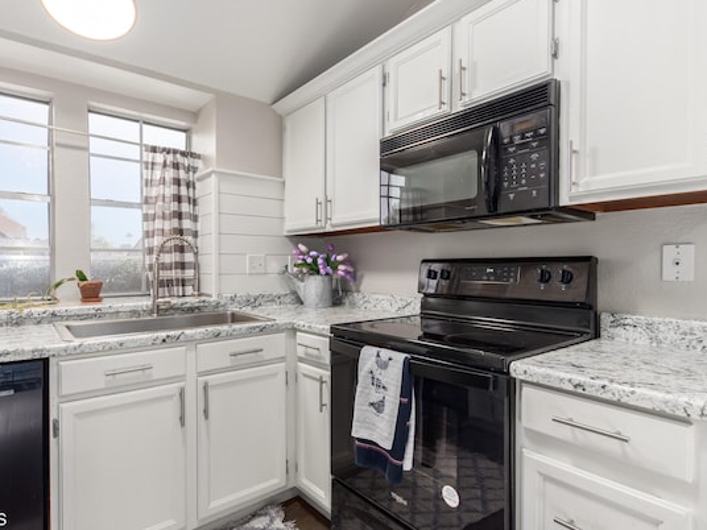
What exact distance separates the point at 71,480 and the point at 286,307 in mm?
1394

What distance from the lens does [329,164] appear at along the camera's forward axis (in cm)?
235

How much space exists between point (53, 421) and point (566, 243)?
6.66ft

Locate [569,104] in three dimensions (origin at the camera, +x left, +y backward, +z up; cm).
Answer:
(-70, -138, 52)

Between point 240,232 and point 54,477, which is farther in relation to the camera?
point 240,232

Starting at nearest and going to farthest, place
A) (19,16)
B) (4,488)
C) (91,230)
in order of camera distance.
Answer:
(4,488) < (19,16) < (91,230)

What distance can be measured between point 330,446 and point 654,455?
121 centimetres

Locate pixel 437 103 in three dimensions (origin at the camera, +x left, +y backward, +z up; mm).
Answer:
(-350, -1773, 681)

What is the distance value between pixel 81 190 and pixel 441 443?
2.27 meters

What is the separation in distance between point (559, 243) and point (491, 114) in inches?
23.4

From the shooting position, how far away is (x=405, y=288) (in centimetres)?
235

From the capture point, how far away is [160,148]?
2.51 m

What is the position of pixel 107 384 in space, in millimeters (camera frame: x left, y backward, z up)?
(928, -1537, -449)

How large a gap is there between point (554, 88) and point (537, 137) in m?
0.16

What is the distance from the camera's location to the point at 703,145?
3.73ft

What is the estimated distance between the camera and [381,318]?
213 centimetres

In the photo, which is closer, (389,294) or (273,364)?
(273,364)

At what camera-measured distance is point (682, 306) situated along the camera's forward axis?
1.42m

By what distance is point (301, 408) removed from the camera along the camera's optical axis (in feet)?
6.65

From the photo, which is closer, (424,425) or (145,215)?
(424,425)

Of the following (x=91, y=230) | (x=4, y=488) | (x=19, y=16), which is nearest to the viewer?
(x=4, y=488)

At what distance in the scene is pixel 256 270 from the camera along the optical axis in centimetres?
262

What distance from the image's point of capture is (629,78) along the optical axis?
127 centimetres
